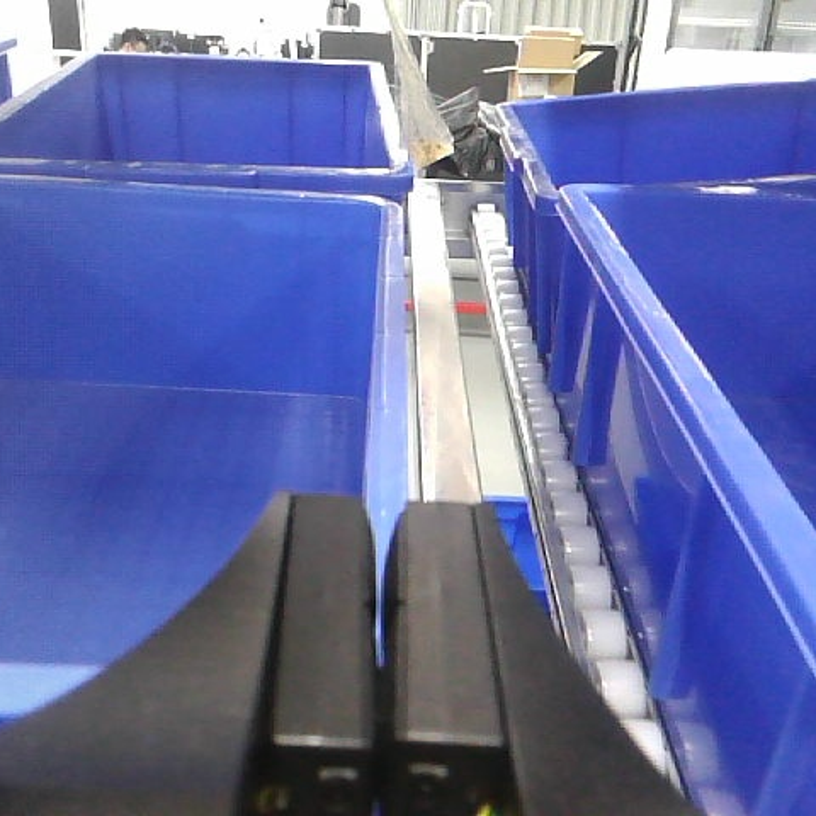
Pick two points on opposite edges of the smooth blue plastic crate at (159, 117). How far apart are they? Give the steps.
True span: about 35.4 cm
Edges: (4, 108), (398, 132)
Span in pixels = sqrt((398 - 4)^2 + (132 - 108)^2) = 395 px
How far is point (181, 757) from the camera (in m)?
0.064
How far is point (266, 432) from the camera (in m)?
0.603
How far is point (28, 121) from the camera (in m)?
0.788
